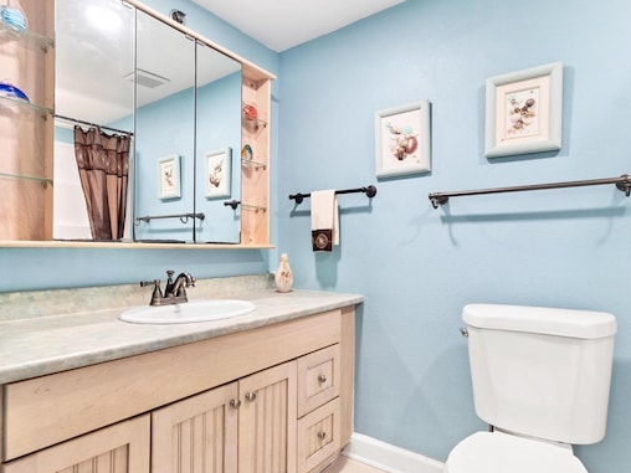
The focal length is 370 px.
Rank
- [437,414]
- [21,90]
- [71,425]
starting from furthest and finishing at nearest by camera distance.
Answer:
1. [437,414]
2. [21,90]
3. [71,425]

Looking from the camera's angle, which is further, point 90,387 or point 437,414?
point 437,414

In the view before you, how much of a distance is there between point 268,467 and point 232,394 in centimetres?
37

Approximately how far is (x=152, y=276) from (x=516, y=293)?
5.08 feet

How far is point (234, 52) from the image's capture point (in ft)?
6.71

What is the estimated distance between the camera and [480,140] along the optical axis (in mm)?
1594

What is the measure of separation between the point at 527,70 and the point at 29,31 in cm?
181

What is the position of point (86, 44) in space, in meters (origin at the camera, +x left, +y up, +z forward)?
(0.85, 0.71, 1.43)

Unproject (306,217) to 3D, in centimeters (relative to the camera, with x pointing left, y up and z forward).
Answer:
(5, 11, 217)

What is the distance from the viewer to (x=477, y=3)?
1.62m

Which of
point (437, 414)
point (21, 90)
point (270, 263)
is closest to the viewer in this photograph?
point (21, 90)

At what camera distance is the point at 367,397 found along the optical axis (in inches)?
74.7

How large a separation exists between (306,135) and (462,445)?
5.54 ft

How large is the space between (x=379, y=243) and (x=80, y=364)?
1.34 metres

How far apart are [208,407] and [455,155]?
4.61 ft

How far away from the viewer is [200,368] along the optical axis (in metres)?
1.16

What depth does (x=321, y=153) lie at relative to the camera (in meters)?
2.11

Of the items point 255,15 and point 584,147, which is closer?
point 584,147

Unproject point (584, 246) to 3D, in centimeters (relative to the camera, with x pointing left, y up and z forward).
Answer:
(-101, -4, 136)

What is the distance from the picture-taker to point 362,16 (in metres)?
1.94

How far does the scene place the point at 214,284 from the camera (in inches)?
73.8

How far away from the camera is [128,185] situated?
5.07ft

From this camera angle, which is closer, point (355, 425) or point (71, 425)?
point (71, 425)
